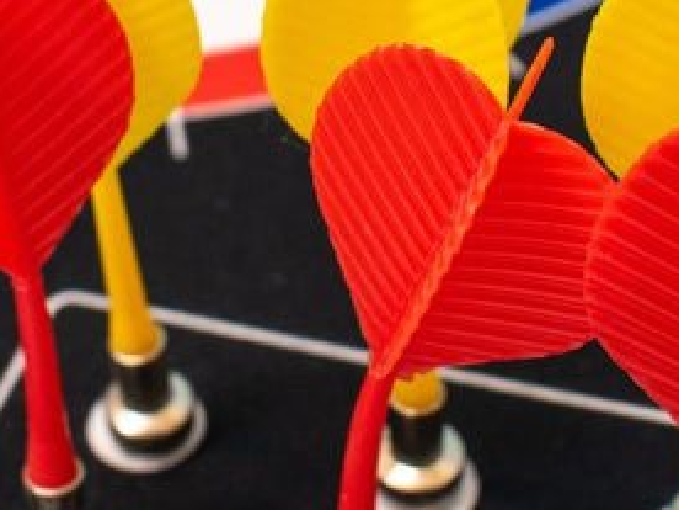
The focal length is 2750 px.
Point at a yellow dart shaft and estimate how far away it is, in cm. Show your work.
Location: (121, 272)
Edges: (104, 171), (136, 353)
Size in pixels = √((136 - 104)² + (353 - 171)²) = 185 px
Physical size ≈ 2.7 cm
Depth = focal length · physical size / size in pixels = 2750 · 2.7 / 185 = 40.1 cm
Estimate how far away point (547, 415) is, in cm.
43.3
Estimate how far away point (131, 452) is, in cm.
42.8
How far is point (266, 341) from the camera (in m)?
0.455
